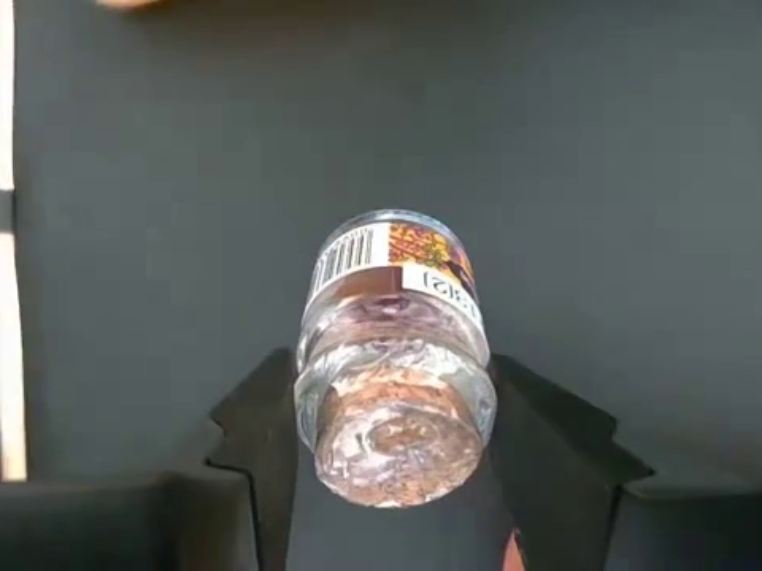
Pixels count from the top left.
Query: Is the jar @ [397, 402]'s width under 5.1 centimeters? Format: JSON
Result: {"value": true}
Query: How long is the jar @ [397, 402] in reality? (Unit: cm) Format: JSON
Result: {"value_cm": 6}
Query: What's the camera's distance to the jar @ [397, 402]? (Unit: cm) Format: JSON
Result: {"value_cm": 8}
